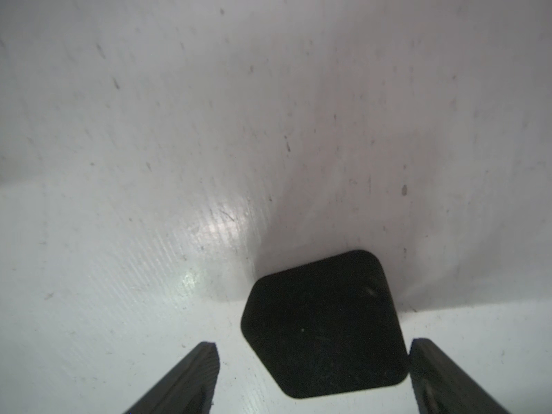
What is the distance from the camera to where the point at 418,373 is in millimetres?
75

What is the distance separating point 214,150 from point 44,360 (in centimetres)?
18.0

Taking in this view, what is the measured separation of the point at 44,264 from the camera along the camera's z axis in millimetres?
120

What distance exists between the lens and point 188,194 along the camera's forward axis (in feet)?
0.30

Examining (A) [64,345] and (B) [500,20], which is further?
(A) [64,345]

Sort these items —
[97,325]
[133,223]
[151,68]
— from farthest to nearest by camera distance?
[97,325]
[133,223]
[151,68]

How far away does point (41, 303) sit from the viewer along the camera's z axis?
0.436 feet

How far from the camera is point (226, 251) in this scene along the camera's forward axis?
0.329 feet

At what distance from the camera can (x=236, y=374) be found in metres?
0.14

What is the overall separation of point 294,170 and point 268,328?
5.3 centimetres

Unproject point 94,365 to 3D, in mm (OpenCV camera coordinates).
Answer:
(-113, 92, 152)

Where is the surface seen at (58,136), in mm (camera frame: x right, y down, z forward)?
(-76, -23, 91)

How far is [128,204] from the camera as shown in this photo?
0.10 m

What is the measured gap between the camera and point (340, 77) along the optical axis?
6.8cm

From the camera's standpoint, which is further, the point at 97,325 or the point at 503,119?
the point at 97,325

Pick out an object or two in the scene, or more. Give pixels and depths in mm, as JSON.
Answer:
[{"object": "black brooch box", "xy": [323, 322], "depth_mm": 77}]

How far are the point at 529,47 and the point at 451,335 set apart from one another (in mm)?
107

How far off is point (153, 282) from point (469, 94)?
0.458 ft
